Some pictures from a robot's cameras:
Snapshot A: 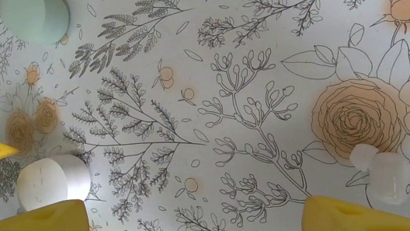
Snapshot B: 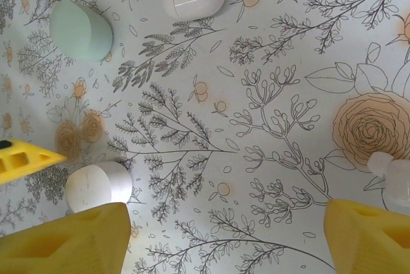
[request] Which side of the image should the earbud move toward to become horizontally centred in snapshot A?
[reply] left
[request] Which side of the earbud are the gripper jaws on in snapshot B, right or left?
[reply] left
